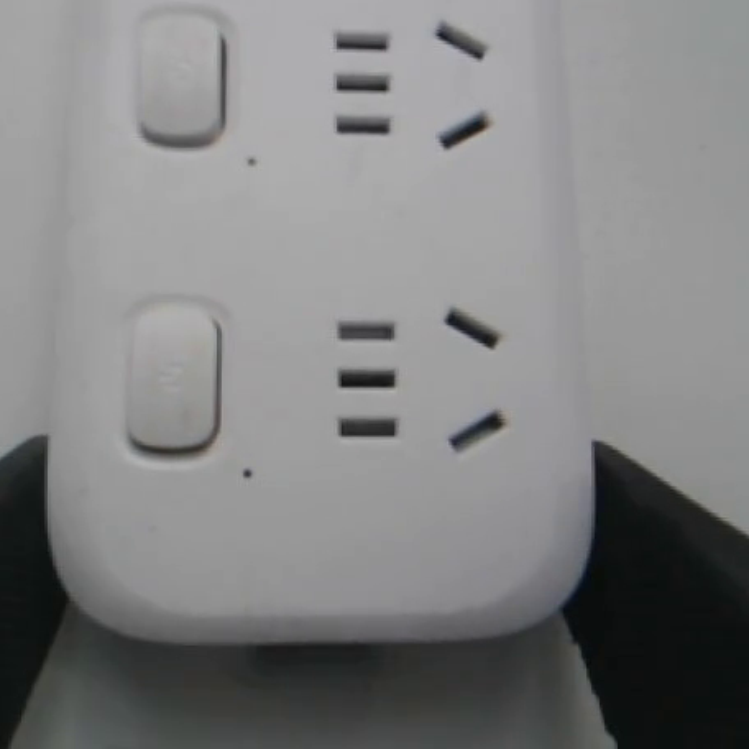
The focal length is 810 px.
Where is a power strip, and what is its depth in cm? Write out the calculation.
Location: (321, 429)
Edge pixels: (61, 301), (578, 301)
Span in pixels = 578 - 61 = 517 px
Real span ≈ 6.4 cm
Distance from the camera = focal length * real span / span in pixels = 810 * 6.4 / 517 = 10.0 cm
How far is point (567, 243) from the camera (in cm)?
10.4
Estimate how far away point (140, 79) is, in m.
0.103
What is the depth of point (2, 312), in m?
0.128
